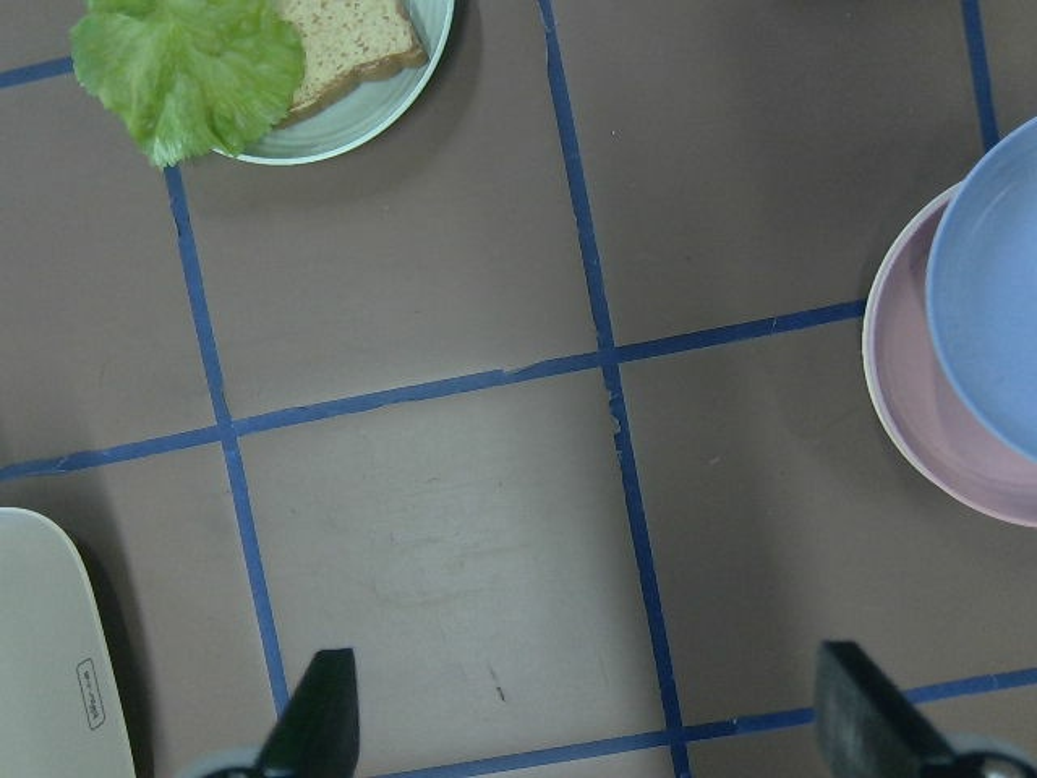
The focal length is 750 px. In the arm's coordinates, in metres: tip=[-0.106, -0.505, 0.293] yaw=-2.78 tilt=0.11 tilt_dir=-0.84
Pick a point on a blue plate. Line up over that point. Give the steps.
Blue plate: pixel (981, 282)
Where the gripper would land: (567, 480)
Error right in the image: about 0.242 m
Error up in the image: about 0.113 m
Image right, in the arm's axes = (cos(yaw), sin(yaw)) = (cos(-2.78), sin(-2.78)) = (-0.935, -0.354)
Image up, in the arm's axes = (-sin(yaw), cos(yaw)) = (0.354, -0.935)
Move = error right * image right + error up * image up = 0.242 * (-0.935, -0.354) + 0.113 * (0.354, -0.935) = (-0.186, -0.191) m
Target = tip + move = (-0.106, -0.505) + (-0.186, -0.191) = (-0.292, -0.696) m
Length of the move = sqrt((-0.186)^2 + (-0.191)^2) = 0.267 m
Lined up to begin with (within 0.02 m)? 0.267 >= 0.02, so no
